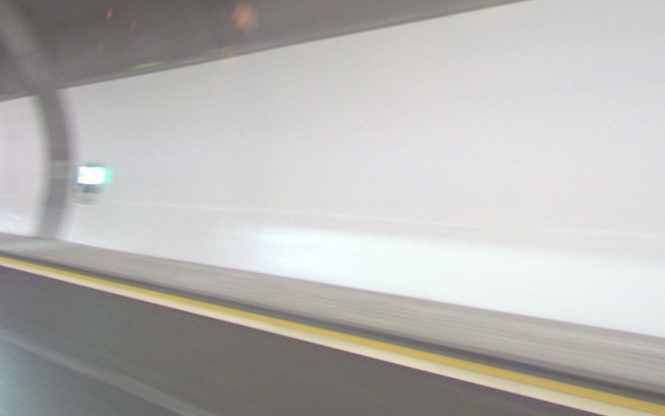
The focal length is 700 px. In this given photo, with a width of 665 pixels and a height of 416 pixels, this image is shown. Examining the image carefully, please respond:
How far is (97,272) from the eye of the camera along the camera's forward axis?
1080 cm

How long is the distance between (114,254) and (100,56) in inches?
134

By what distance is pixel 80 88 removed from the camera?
1411 cm

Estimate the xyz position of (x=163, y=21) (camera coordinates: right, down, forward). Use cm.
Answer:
(-260, -279, 1104)

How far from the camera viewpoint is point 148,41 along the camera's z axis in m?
11.6

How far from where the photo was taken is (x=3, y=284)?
10316 millimetres

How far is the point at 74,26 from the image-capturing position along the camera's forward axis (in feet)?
42.8

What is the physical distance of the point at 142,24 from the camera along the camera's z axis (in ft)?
37.4

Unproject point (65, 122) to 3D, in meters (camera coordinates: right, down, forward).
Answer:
(-5.43, -1.73, 15.07)

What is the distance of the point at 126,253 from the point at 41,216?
4294mm

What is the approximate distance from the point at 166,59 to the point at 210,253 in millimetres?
3103

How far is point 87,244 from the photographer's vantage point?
46.2ft

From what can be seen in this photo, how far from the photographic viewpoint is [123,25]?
38.9 ft

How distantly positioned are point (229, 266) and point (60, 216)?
20.9 ft

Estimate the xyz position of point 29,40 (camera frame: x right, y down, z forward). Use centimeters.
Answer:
(-595, -325, 1456)

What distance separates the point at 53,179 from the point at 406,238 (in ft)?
34.0

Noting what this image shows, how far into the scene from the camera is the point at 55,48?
13973mm

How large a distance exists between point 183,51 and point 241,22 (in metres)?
1.67
